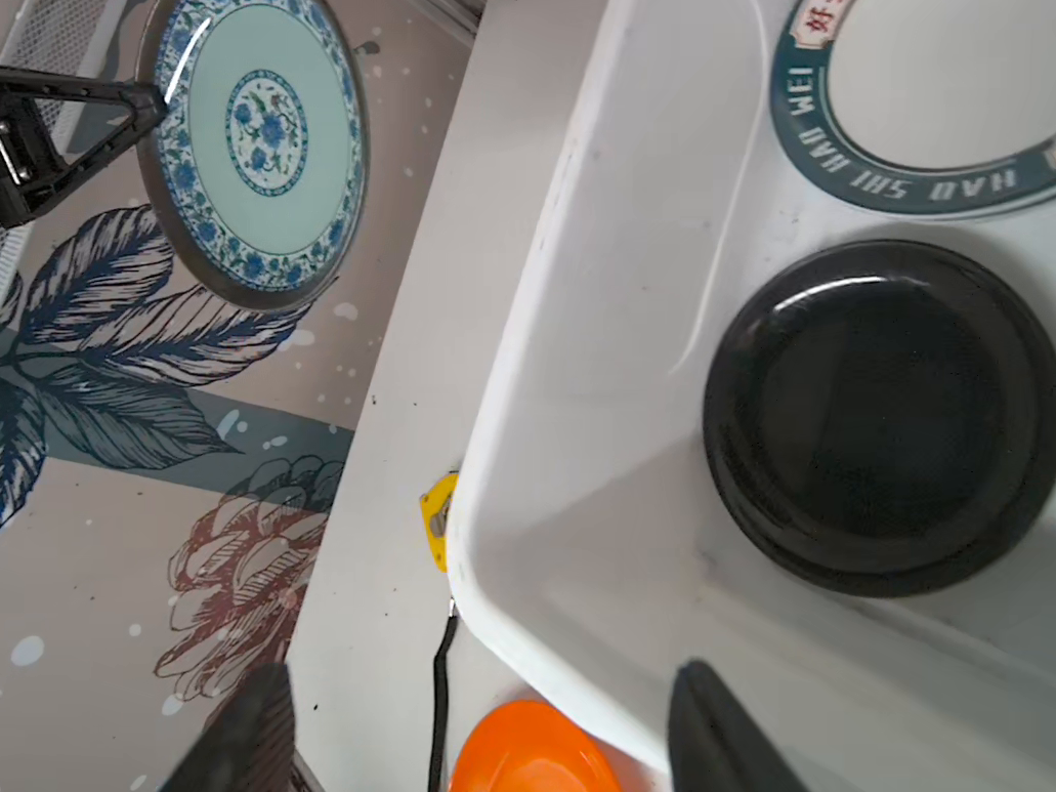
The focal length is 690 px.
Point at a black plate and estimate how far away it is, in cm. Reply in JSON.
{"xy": [883, 420], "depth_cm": 31.2}
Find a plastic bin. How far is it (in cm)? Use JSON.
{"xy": [564, 313], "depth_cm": 31.8}
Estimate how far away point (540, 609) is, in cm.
27.7
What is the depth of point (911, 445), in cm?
30.1
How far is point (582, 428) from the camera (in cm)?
32.8
